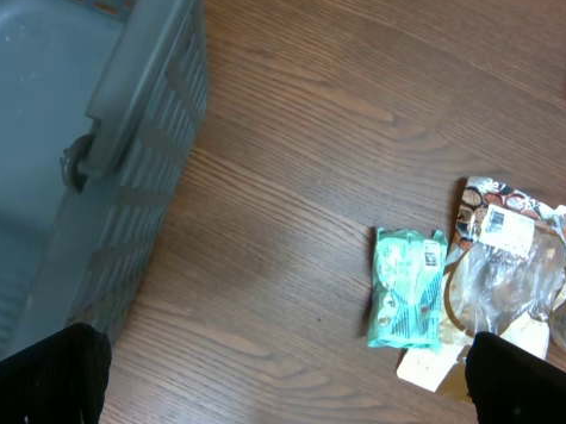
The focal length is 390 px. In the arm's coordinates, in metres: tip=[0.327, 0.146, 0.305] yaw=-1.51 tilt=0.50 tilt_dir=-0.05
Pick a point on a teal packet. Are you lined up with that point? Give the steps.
Teal packet: pixel (408, 262)
Where the gripper would land: (265, 254)
Offset right in the picture ≈ 0.143 m
Offset up in the picture ≈ -0.005 m
Picture right, in the arm's axes = (cos(yaw), sin(yaw)) = (cos(-1.51), sin(-1.51)) = (0.061, -0.998)
Picture up, in the arm's axes = (-sin(yaw), cos(yaw)) = (0.998, 0.061)
Move = offset right × picture right + offset up × picture up = 0.143 × (0.061, -0.998) + (-0.005) × (0.998, 0.061) = (0.004, -0.143) m
Target = tip + move = (0.327, 0.146) + (0.004, -0.143) = (0.331, 0.003) m
Distance to move = √(0.004² + (-0.143)²) = 0.143 m
Lined up (within 0.02 m)? 0.143 ≥ 0.02, so no
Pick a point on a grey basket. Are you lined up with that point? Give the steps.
Grey basket: pixel (37, 70)
Where the gripper would land: (265, 254)
Offset right in the picture ≈ -0.228 m
Offset up in the picture ≈ 0.182 m
Picture right, in the arm's axes = (cos(yaw), sin(yaw)) = (cos(-1.51), sin(-1.51)) = (0.061, -0.998)
Picture up, in the arm's axes = (-sin(yaw), cos(yaw)) = (0.998, 0.061)
Move = offset right × picture right + offset up × picture up = -0.228 × (0.061, -0.998) + 0.182 × (0.998, 0.061) = (0.168, 0.239) m
Target = tip + move = (0.327, 0.146) + (0.168, 0.239) = (0.495, 0.385) m
Distance to move = √(0.168² + 0.239²) = 0.292 m
Lined up (within 0.02 m)? 0.292 ≥ 0.02, so no
